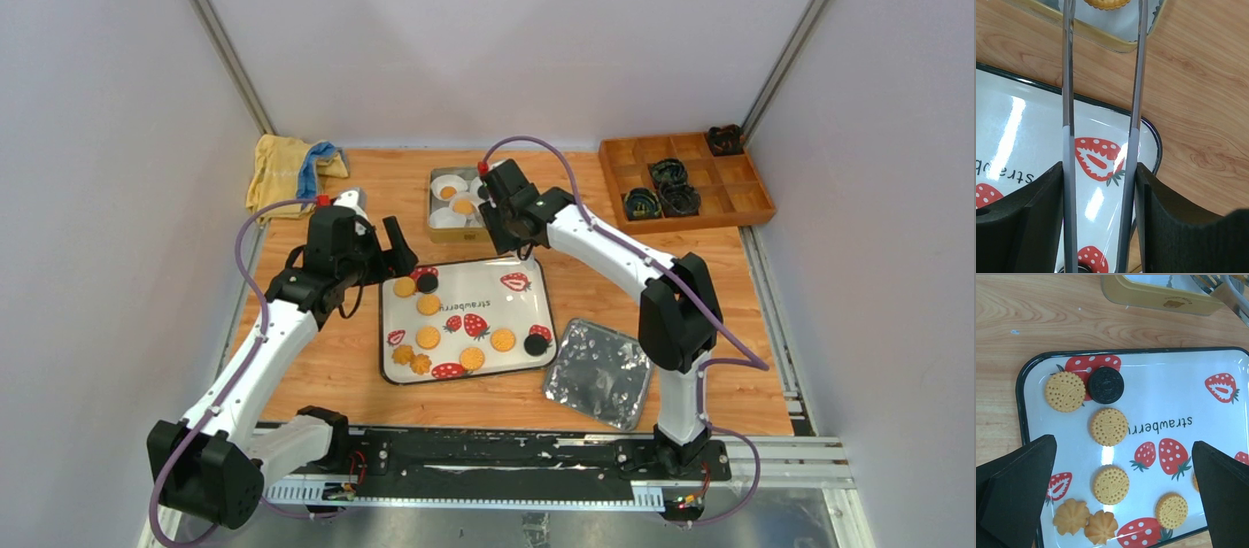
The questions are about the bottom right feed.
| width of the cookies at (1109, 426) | 5 cm |
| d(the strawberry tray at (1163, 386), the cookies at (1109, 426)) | 10 cm |
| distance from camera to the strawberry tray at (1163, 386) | 35 cm |
